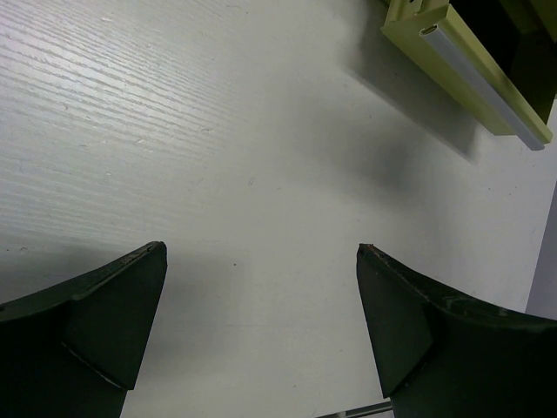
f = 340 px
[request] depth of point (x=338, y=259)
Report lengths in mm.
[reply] 315 millimetres
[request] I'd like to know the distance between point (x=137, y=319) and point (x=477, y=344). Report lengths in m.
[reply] 0.103 metres
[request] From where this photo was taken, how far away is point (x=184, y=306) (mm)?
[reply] 233 millimetres
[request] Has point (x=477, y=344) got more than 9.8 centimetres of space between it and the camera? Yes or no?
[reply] No
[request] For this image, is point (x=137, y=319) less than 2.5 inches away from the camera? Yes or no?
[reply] No
